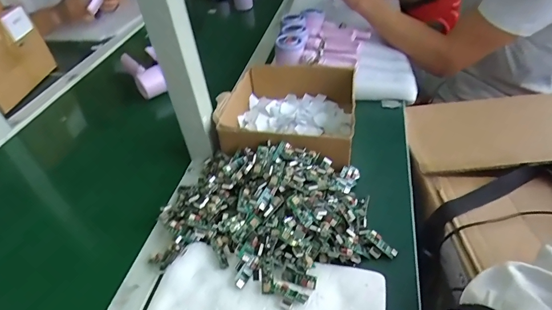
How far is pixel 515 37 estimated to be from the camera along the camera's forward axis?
670 mm

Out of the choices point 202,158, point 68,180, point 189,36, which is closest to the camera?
point 189,36

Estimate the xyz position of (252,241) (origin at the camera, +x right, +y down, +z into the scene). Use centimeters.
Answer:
(-2.8, 10.3, 42.1)

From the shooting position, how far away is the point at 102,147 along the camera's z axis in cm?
77.5

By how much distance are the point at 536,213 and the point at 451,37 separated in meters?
0.379

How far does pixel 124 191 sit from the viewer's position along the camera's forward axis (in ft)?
2.629

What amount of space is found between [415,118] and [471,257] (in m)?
0.311

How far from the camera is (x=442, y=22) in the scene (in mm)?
1616

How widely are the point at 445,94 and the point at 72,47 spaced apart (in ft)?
3.369

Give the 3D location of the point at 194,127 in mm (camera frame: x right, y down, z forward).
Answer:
(-121, -41, 528)

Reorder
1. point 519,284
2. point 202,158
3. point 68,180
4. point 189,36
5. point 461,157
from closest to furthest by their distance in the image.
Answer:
point 519,284 → point 189,36 → point 202,158 → point 461,157 → point 68,180

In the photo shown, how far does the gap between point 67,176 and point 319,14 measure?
0.661 m

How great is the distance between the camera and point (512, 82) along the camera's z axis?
78.2cm

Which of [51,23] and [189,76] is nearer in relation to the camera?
[189,76]

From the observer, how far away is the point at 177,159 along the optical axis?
30.35 inches

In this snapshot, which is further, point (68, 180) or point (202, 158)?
point (68, 180)

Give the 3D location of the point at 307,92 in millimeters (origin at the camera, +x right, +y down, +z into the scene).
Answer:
(60, -119, 673)

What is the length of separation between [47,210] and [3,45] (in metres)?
0.354

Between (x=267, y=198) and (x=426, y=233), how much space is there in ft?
0.738

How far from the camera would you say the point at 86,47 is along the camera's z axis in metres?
0.977

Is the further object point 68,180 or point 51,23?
point 51,23

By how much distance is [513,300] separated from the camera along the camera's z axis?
288 millimetres

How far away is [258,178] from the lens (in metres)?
0.464
